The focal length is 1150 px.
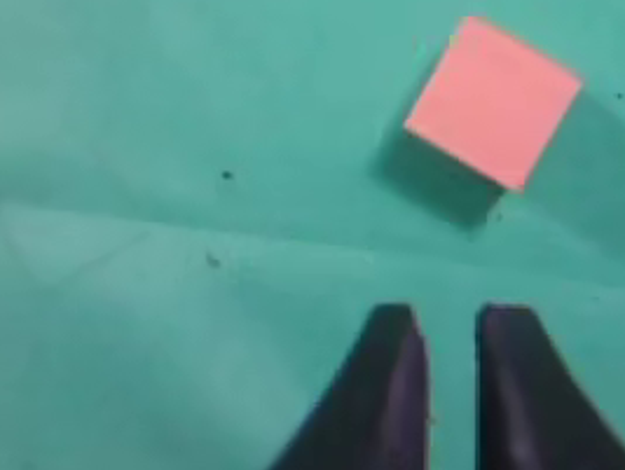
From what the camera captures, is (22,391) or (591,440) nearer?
(591,440)

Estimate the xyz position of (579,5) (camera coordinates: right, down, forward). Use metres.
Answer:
(0.069, -0.059, 0.290)

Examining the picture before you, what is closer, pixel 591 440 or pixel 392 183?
pixel 591 440

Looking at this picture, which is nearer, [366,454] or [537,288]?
[366,454]

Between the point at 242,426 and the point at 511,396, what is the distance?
221 mm

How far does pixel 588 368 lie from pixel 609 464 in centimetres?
22.1

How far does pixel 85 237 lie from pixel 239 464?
71 millimetres

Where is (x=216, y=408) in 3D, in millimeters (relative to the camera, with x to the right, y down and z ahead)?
(-24, 44, 313)

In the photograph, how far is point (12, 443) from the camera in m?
0.32

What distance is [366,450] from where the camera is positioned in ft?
0.29

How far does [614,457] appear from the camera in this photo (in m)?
0.09

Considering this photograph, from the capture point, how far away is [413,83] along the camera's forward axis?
29.8 cm

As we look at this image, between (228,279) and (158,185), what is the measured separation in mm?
31

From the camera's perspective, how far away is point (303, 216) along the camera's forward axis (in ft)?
1.00

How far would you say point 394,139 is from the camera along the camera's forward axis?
0.30 m

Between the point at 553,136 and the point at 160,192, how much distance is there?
0.10m

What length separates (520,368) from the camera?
4.00 inches

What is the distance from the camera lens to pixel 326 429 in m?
0.09

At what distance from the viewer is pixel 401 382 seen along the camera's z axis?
101 millimetres

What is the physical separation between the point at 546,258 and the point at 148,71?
0.378 ft

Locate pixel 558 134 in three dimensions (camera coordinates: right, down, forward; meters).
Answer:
(0.064, -0.026, 0.295)
